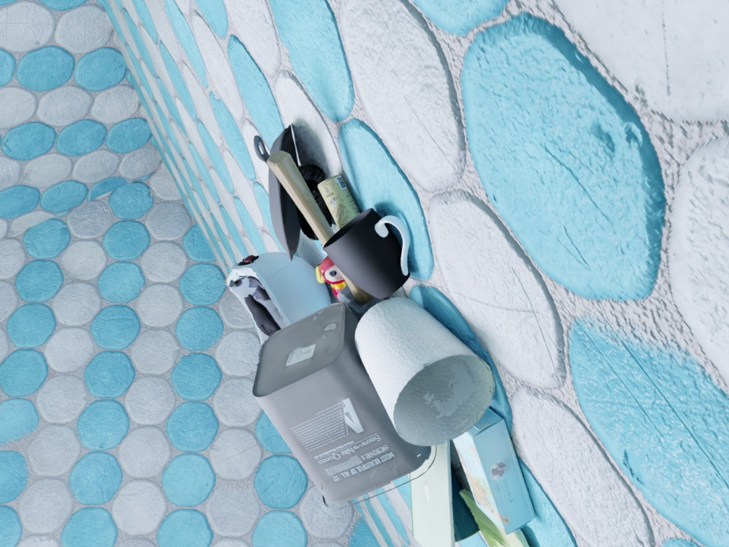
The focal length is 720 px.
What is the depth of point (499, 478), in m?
0.92
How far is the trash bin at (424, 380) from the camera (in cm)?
91.0
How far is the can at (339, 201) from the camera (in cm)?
102.7
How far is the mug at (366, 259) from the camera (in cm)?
92.5
